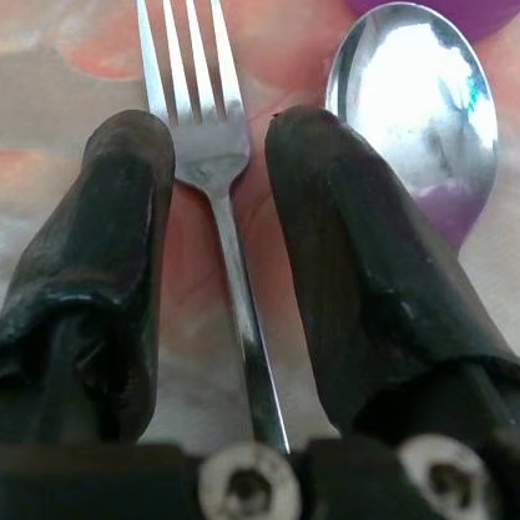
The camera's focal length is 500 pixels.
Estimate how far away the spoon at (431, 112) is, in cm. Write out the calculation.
True size: about 4.4 cm
Opposite edges: (353, 26), (494, 180)
Apparent size = sqrt((494 - 353)^2 + (180 - 26)^2) = 209 px
Depth = focal length * true size / apparent size = 500 * 4.4 / 209 = 10.5 cm
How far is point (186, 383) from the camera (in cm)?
9.7
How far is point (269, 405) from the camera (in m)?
0.096
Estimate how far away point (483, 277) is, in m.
0.107
